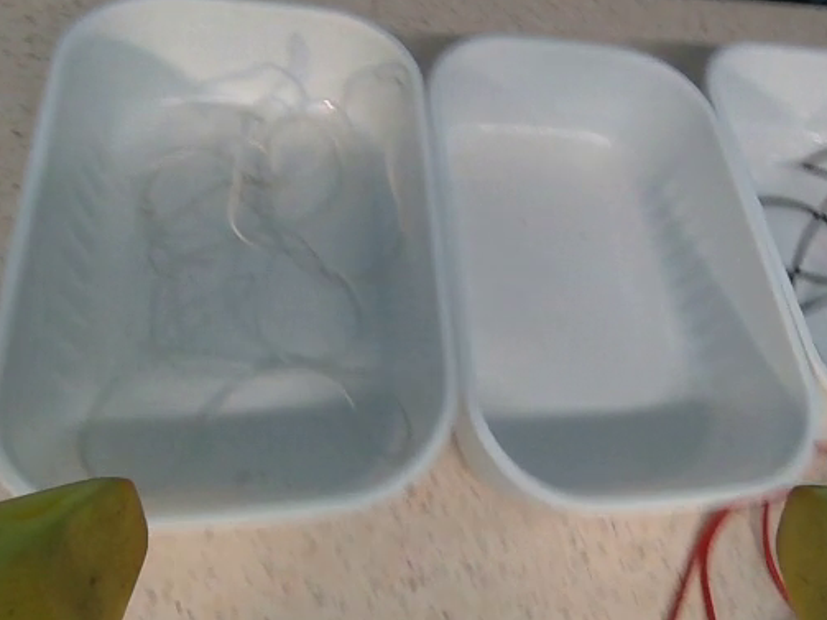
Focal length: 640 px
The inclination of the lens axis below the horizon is 63°.
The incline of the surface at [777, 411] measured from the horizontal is 76°.
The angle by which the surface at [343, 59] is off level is 83°.
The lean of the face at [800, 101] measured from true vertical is 10°.
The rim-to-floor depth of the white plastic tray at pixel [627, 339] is 2.5 in.
